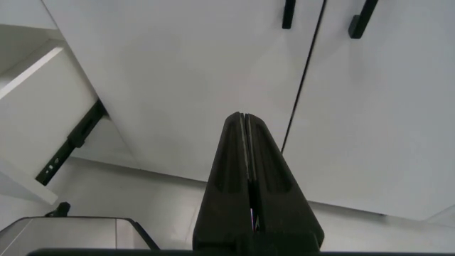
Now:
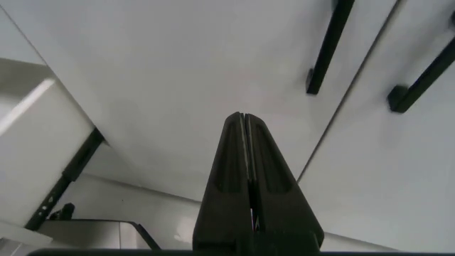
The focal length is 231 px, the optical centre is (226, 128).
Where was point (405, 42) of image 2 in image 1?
out of view
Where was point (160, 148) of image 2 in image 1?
[158, 115]
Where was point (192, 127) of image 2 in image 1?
[187, 85]
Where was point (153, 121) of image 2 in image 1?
[152, 83]
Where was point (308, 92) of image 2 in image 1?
[283, 27]
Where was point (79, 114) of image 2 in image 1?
[83, 84]
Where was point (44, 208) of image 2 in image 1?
[51, 167]
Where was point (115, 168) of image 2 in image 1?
[114, 147]
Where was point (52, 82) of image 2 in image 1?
[60, 49]
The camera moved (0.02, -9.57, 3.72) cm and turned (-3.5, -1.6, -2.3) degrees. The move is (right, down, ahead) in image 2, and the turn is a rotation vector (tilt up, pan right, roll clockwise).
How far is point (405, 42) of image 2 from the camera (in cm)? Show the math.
Same point in image 1: out of view, so can't triangulate
Depth ≈ 17.5 cm
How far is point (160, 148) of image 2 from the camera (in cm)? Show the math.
Same point in image 1: (158, 115)
Lens distortion: small
Corrected for the turn = (158, 115) rotated by (3.5, 1.6, 2.3) degrees = (165, 98)
Disparity in y = 98 − 148 = -50 px
Pixels from centre = 98 − 128 = -30 px
Depth = (focal length × move down − pixels from centre × move ahead) / disparity = (231 × (-9.57) − (-30) × 3.72) / (-50) = (-2210.67 − (-111.6)) / (-50) = -2099.07 / (-50) = 42.0 cm
